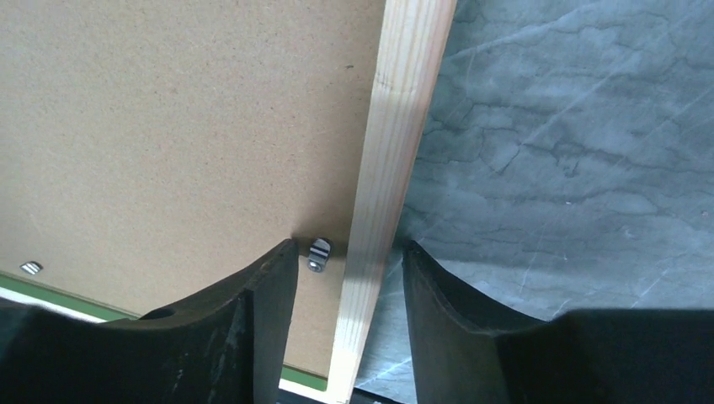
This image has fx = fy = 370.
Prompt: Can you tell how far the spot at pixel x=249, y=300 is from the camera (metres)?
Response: Depth: 0.087 metres.

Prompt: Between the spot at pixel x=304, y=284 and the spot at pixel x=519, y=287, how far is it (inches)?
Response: I get 3.7 inches.

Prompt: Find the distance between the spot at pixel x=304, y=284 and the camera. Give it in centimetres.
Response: The spot at pixel x=304, y=284 sits about 16.9 centimetres away.

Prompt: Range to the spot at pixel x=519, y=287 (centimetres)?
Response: About 15.1 centimetres.

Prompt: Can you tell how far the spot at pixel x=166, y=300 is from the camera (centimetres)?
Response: 20.7 centimetres, roughly.

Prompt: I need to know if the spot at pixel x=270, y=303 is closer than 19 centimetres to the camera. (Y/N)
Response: Y

